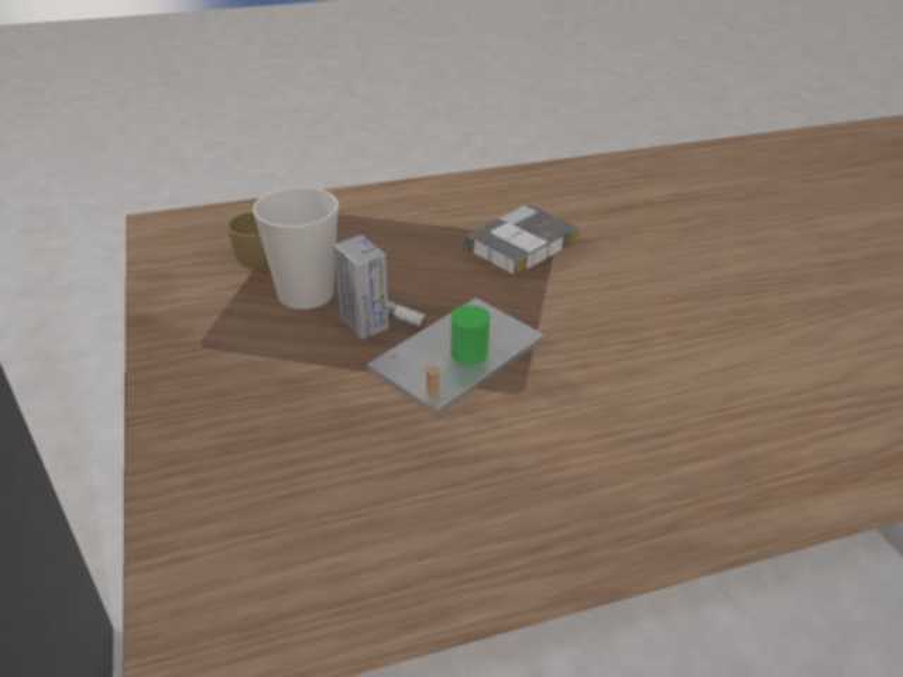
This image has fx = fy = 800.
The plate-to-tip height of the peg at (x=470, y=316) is 1.8 in.
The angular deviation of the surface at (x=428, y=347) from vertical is 90 deg.
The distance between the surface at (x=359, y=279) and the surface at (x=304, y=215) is 5.6 in.
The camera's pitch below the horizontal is 38 deg.
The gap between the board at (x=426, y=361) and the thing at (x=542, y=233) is 3.1 in.
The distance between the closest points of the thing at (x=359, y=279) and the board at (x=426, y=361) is 1.4 in.
